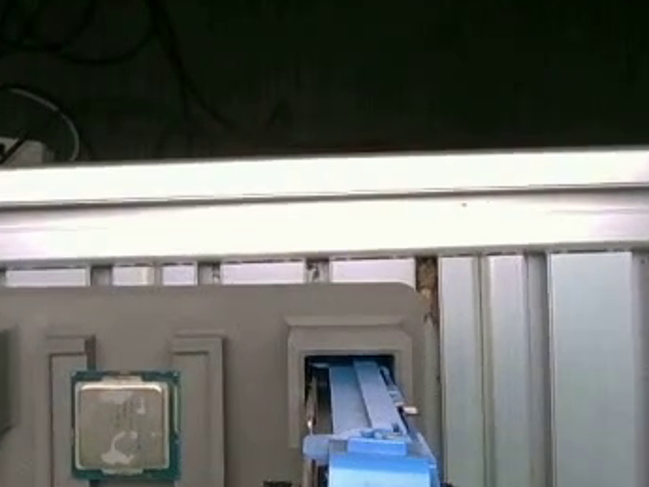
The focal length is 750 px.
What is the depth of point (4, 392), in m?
0.26
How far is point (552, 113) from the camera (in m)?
1.12
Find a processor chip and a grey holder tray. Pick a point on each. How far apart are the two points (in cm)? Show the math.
Processor chip: pixel (125, 425), depth ≈ 25.8 cm
Grey holder tray: pixel (226, 313), depth ≈ 27.0 cm
Gap in the image plane ≈ 5.1 cm
Depth gap = 27.0 − 25.8 = 1.2 cm
Distance = √(gap in the image plane² + depth gap²) = √(5.1² + 1.2²) = 5.2 cm
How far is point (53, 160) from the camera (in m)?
1.12
